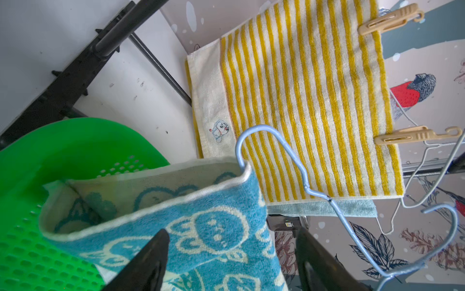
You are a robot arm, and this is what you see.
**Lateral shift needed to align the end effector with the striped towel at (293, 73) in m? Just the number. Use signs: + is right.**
0.103

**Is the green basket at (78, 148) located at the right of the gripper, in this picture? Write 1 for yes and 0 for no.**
0

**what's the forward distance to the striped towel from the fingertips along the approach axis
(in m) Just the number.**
0.229

